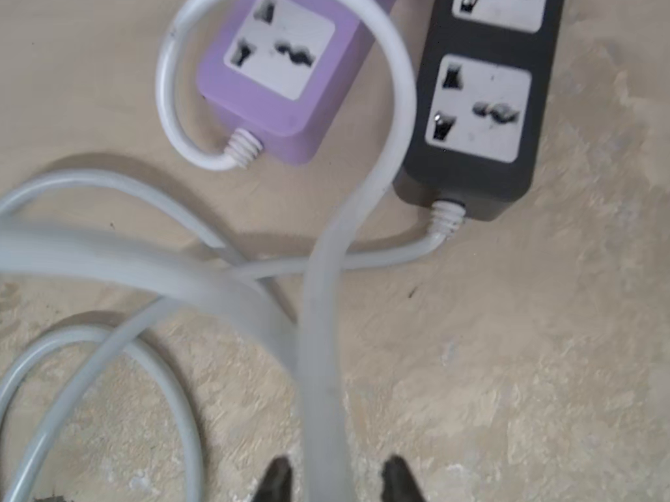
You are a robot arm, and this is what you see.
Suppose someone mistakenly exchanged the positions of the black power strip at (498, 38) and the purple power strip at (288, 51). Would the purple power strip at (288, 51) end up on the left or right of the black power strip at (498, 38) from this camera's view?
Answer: right
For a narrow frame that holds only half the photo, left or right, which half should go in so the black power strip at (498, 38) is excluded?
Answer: left
